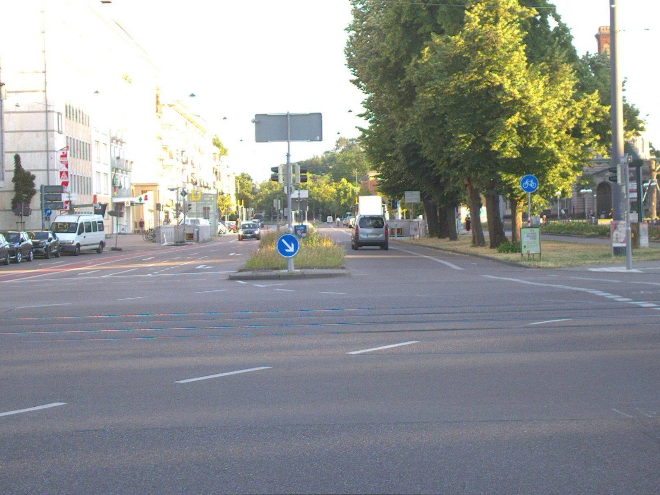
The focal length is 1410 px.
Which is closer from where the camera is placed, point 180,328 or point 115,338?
point 115,338

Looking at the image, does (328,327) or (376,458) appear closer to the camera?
(376,458)

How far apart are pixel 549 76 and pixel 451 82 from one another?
13.7ft

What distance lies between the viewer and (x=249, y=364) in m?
14.8

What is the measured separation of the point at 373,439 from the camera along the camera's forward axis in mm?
9992

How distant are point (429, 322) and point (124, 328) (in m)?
4.28

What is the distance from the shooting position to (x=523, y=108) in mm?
52615

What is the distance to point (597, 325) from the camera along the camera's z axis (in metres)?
18.4

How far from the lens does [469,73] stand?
182 ft

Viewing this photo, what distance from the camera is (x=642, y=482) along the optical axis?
8348mm

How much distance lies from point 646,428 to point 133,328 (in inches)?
421

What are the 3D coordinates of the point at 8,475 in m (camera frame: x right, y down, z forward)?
(-1.99, 1.40, 8.71)

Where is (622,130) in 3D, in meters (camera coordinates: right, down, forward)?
(11.71, -4.66, 56.57)

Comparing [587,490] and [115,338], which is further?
[115,338]

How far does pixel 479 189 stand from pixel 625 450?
61062 mm

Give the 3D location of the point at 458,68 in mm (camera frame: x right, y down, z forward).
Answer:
(5083, -7033, 55922)

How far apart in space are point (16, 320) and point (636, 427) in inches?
533

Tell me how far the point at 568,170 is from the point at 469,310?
32.6 metres

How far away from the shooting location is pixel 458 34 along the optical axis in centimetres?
6288

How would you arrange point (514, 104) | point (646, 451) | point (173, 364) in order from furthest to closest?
1. point (514, 104)
2. point (173, 364)
3. point (646, 451)

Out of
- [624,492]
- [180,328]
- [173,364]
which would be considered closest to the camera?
[624,492]

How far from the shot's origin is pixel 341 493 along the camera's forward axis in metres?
8.10

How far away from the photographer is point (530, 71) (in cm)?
5341
